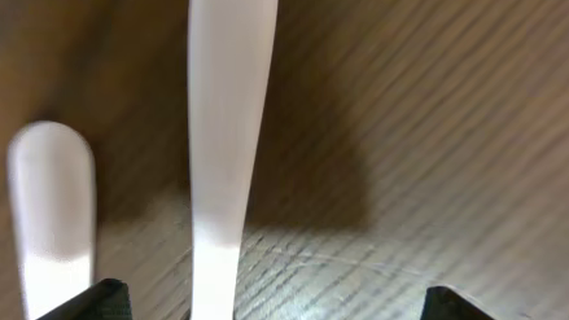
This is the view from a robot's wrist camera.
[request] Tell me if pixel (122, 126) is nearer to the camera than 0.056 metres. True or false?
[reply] false
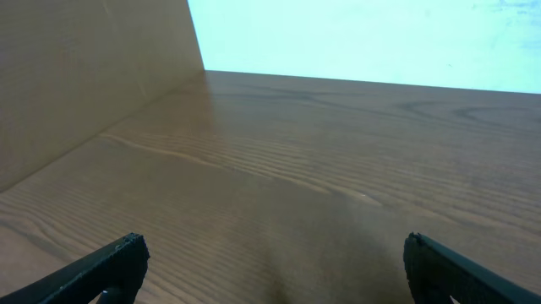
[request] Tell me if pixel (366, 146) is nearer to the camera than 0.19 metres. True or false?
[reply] false
